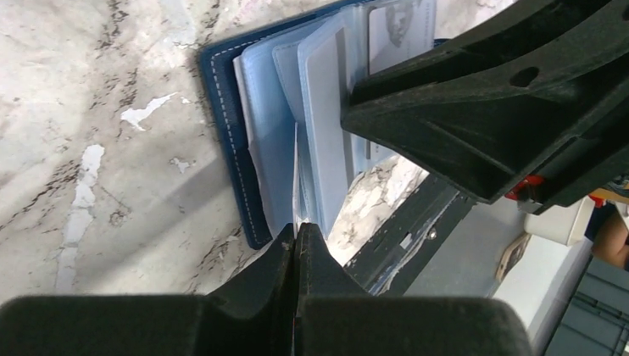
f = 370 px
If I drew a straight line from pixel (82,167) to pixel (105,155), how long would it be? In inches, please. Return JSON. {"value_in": 0.3}
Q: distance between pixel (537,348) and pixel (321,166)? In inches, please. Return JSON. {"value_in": 96.3}
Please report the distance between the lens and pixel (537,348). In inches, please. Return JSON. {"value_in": 79.9}
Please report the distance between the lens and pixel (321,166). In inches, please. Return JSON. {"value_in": 6.7}
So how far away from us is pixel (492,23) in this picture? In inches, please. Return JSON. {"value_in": 6.1}
